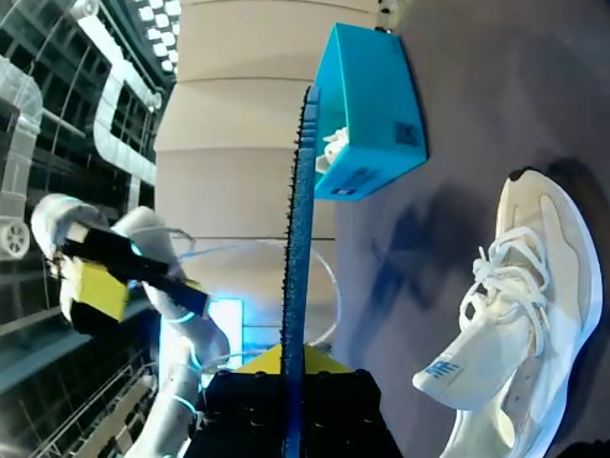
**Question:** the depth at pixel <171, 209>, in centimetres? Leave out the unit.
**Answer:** 178.0

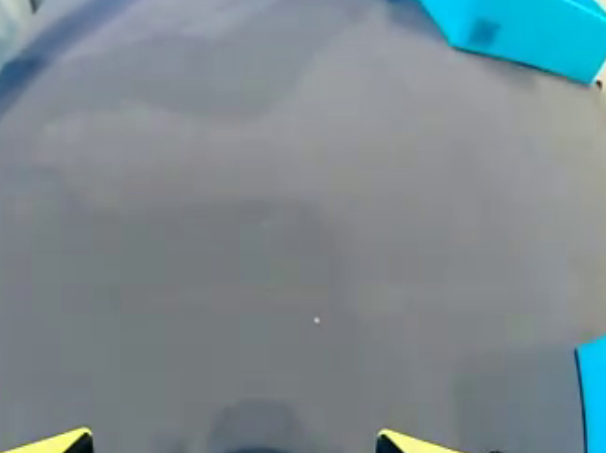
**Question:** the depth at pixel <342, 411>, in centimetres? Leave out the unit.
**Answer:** 25.1

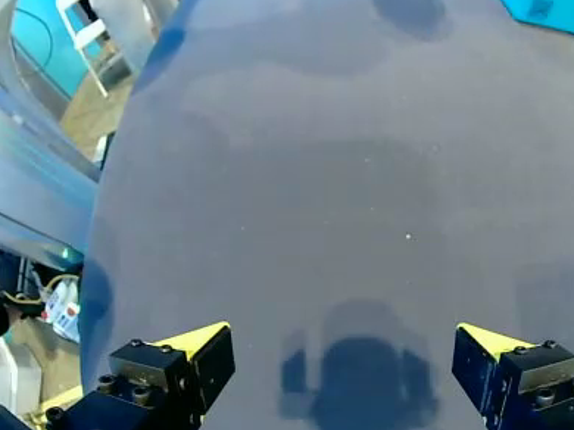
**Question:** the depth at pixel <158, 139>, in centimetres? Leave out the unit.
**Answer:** 38.6

